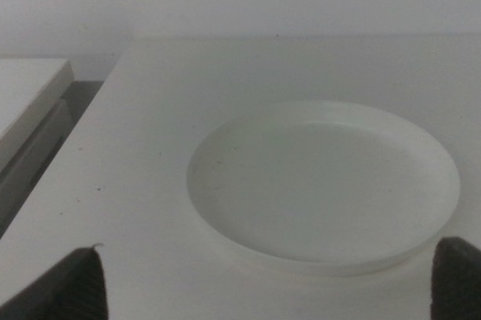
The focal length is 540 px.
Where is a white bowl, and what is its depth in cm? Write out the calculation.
Position in the image: (322, 183)
Endpoints: (197, 150), (451, 215)
Size in pixels = √((451 − 197)² + (215 − 150)²) = 262 px
Actual size ≈ 18.5 cm
Depth = focal length × actual size ÷ size in pixels = 540 × 18.5 ÷ 262 = 38.1 cm
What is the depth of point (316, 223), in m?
0.350
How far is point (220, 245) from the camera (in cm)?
33.7
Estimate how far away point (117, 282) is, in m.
0.318
